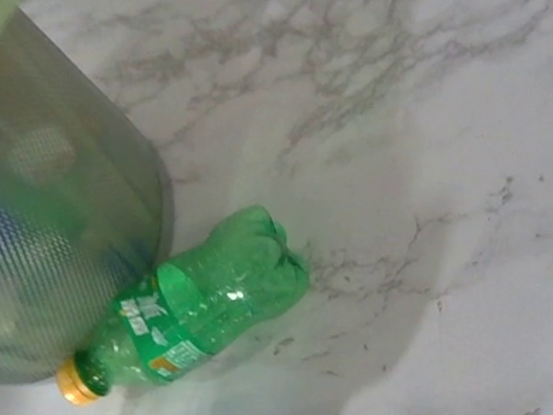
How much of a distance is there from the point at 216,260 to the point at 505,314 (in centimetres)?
15.2

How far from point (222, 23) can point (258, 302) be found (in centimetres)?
23.9

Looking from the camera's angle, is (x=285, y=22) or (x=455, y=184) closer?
(x=455, y=184)

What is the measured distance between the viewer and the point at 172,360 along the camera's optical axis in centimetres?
29.5

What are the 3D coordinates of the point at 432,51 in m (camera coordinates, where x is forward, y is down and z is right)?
(0.363, -0.097, 0.097)

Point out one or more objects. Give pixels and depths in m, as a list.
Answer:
- fallen green bottle [195, 307]: 0.292 m

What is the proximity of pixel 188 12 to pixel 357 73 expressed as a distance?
0.528ft

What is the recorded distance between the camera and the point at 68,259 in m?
0.287

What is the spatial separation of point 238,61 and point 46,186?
0.197 meters

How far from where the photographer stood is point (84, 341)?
325mm

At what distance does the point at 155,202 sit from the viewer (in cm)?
36.6

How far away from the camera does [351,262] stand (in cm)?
33.0

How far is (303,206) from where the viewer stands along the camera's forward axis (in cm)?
35.4

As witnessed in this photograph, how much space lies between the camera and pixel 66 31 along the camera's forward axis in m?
0.502

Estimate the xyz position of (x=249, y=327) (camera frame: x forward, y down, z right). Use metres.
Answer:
(0.308, 0.067, -0.015)

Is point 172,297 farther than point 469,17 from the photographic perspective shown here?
No

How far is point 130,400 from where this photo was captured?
34.6 centimetres

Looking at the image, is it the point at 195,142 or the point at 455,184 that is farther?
the point at 195,142
